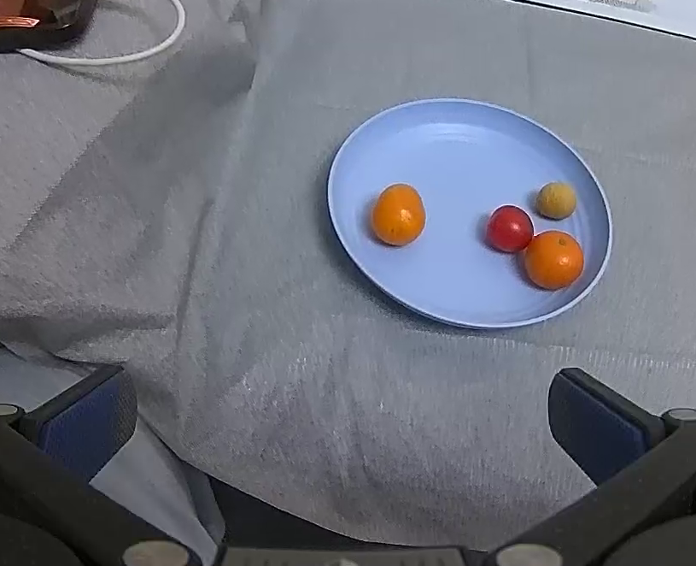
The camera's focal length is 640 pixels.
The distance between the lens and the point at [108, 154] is 297 mm.
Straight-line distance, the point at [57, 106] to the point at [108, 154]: 36 mm.
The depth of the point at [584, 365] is 375 mm.
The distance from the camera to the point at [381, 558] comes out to 64 mm.
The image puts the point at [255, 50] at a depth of 451 mm.
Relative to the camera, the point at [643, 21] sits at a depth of 586 mm.
